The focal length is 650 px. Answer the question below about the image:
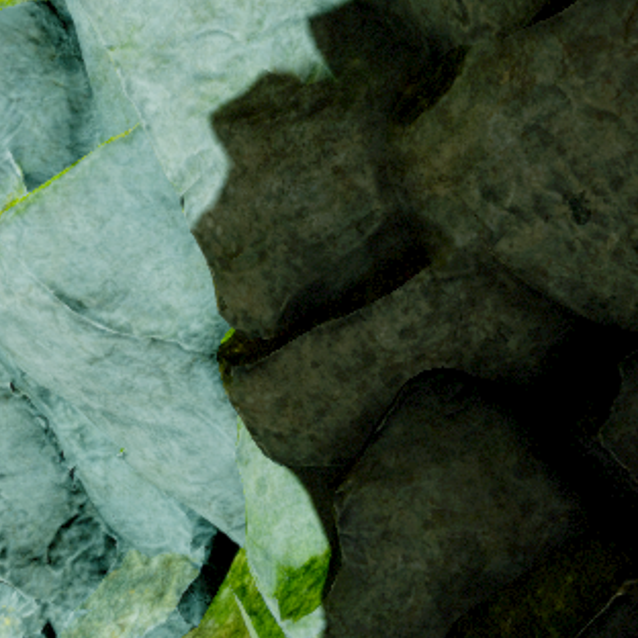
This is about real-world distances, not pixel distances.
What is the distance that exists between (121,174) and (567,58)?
9.79 ft

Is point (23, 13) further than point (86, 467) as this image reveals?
No

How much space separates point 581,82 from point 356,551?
2.42m

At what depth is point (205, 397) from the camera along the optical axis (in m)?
4.75

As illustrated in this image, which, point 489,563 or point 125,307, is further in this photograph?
point 125,307

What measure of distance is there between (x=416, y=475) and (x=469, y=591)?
24.8 inches

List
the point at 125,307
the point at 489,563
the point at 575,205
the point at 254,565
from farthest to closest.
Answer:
the point at 125,307, the point at 254,565, the point at 489,563, the point at 575,205

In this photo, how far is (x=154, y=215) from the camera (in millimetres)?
4350

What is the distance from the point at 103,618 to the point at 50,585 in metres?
0.60

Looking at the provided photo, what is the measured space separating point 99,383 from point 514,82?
12.0 ft

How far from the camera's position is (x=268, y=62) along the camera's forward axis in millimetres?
2925

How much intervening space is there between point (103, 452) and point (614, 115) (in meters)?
5.36

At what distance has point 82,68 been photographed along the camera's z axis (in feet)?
15.3

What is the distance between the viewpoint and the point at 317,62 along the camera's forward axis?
287 centimetres

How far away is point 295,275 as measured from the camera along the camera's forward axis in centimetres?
313

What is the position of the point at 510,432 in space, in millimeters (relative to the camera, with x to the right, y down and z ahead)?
(904, 526, 3037)

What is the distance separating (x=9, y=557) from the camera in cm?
614

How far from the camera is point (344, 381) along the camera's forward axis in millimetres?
3182

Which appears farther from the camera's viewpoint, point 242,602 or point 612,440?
point 242,602

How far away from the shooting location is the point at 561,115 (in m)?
2.36

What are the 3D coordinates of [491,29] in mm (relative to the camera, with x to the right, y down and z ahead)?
(662, -1103, 2389)

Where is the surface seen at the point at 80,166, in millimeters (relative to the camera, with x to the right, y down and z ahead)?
(-1505, -984, 4263)

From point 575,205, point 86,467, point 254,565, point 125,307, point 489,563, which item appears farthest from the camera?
point 86,467
